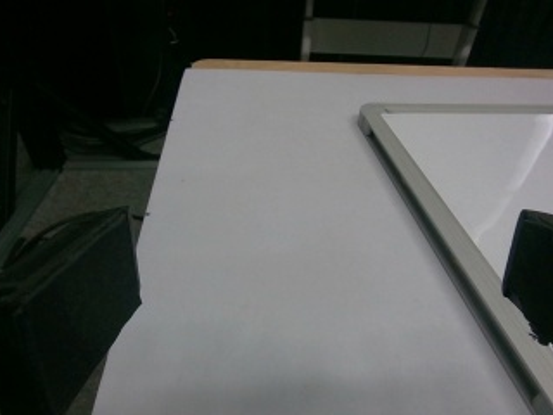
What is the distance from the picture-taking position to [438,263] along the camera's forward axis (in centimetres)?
20.9

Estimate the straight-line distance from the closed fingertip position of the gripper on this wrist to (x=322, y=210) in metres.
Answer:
0.132

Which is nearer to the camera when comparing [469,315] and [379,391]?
[379,391]

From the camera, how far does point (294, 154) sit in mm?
293

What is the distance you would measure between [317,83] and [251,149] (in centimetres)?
15.8

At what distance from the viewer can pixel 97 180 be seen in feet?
4.170

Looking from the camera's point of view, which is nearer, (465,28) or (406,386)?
(406,386)

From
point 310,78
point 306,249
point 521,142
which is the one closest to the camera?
point 306,249

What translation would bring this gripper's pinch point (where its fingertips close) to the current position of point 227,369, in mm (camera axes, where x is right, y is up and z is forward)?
(-34, -63, 48)

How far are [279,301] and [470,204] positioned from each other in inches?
5.57

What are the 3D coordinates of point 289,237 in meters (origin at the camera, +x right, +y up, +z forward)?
(0.008, -0.018, 0.222)

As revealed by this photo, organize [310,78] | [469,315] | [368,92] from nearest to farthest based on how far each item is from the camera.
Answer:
1. [469,315]
2. [368,92]
3. [310,78]

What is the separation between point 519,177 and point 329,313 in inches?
7.25

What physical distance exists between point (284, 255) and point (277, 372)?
6.8cm

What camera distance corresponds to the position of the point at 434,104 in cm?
34.9

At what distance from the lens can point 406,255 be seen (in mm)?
214

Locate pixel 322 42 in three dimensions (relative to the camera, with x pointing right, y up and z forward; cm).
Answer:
(20.7, 74.3, 167.4)

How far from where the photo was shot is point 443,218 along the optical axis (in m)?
0.219

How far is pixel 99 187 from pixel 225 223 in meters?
1.161

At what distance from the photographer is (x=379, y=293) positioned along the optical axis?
0.633 feet

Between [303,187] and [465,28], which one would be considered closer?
[303,187]

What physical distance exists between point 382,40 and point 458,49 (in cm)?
36.7

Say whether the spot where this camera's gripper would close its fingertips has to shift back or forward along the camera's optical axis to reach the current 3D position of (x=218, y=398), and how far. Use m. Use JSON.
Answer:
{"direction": "forward", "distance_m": 0.038}

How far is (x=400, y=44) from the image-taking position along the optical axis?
168.7 centimetres

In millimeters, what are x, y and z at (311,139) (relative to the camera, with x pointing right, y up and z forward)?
(30, 57, 313)

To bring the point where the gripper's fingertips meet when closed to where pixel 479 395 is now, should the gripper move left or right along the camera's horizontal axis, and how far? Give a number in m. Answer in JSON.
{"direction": "right", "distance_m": 0.072}

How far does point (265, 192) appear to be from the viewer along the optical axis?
25.5 centimetres
